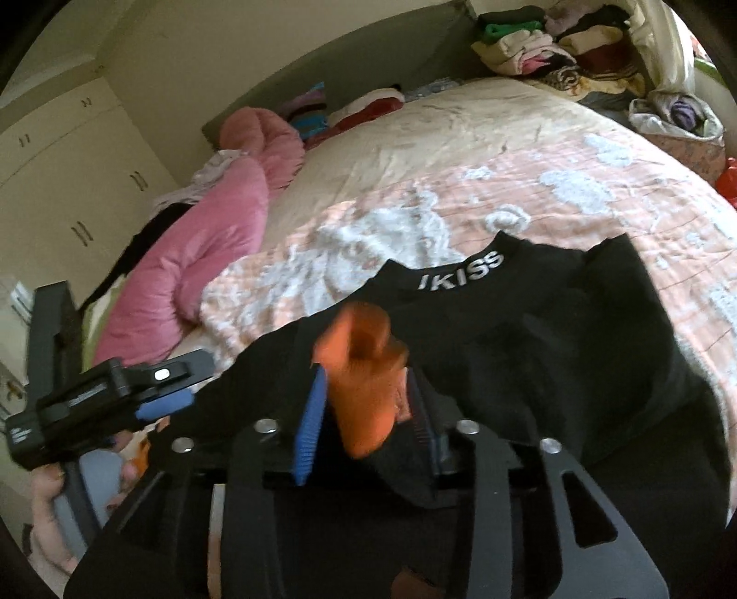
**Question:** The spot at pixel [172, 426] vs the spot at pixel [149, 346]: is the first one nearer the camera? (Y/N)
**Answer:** Y

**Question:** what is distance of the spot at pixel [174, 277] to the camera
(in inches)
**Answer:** about 21.1 in

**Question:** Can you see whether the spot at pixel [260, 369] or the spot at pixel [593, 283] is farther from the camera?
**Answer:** the spot at pixel [260, 369]

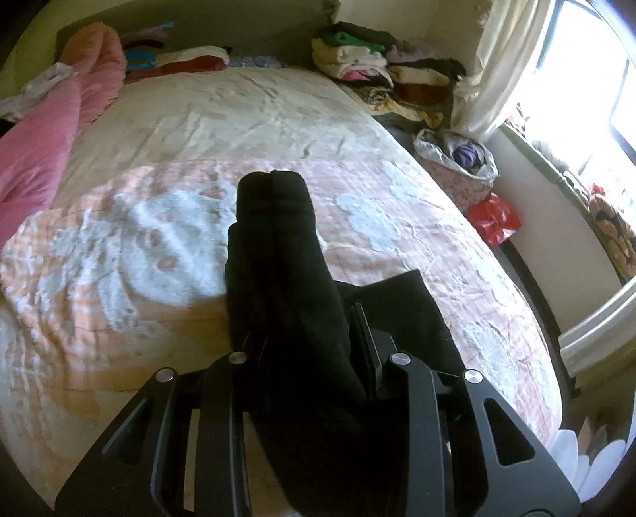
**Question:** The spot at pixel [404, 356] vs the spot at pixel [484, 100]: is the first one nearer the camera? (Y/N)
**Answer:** Y

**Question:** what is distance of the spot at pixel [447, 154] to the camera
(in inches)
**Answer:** about 46.7 in

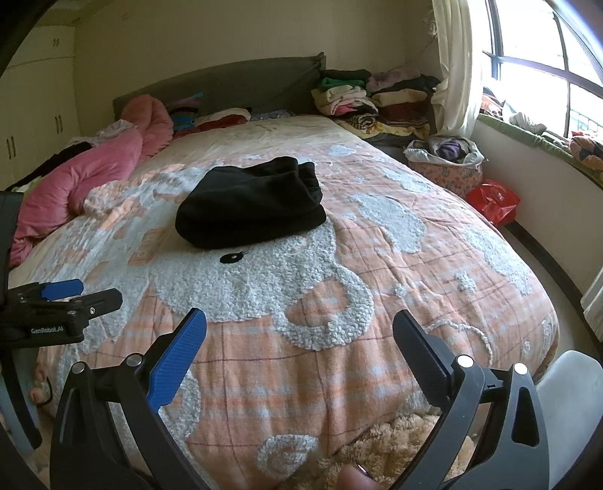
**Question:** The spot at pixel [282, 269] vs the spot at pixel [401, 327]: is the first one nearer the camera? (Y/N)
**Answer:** N

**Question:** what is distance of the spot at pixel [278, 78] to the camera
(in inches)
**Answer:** about 65.4 in

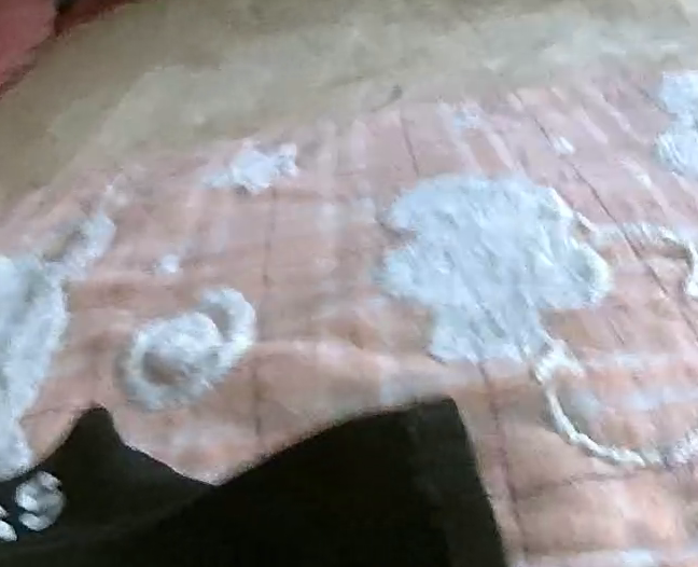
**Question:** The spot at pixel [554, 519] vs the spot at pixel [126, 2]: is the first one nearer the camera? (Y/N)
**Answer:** Y

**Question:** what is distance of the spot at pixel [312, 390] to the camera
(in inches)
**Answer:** about 9.2 in

